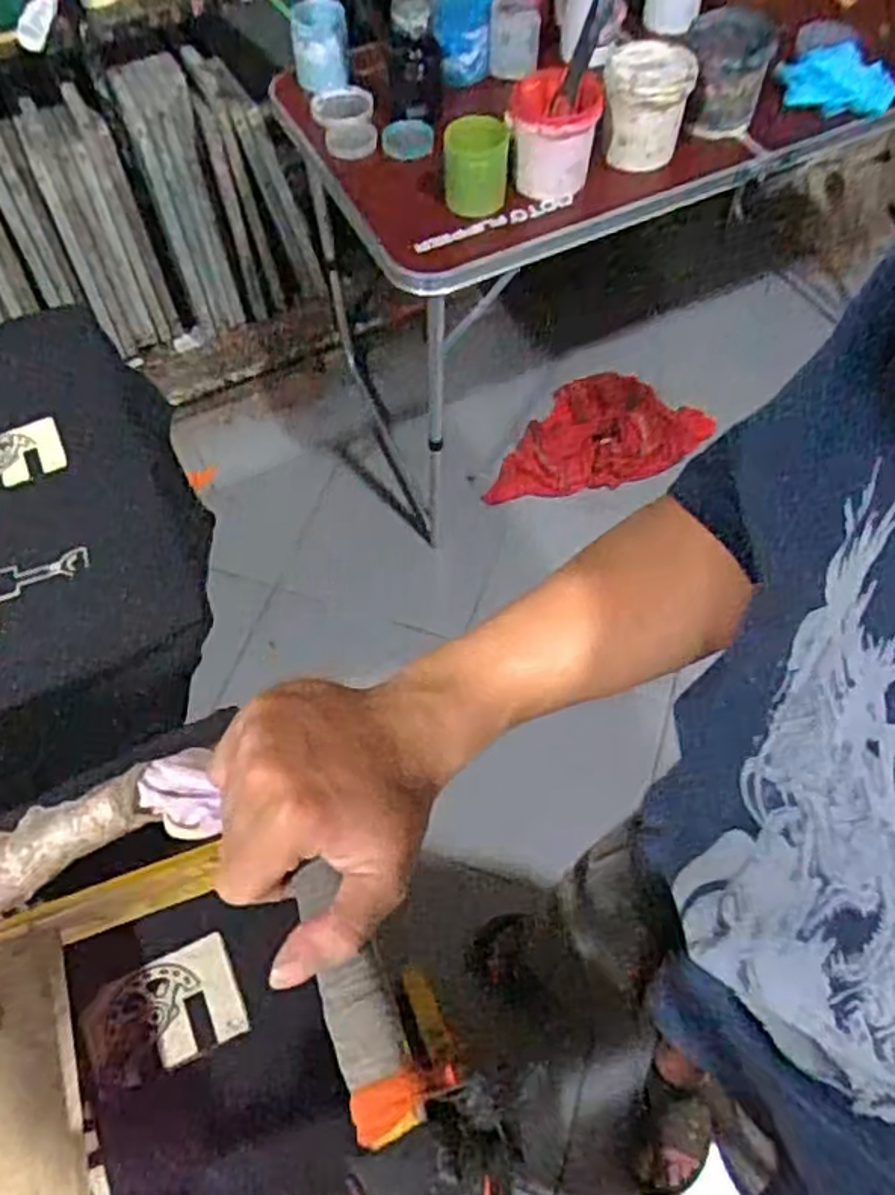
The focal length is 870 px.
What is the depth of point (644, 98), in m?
1.204
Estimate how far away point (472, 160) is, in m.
1.193
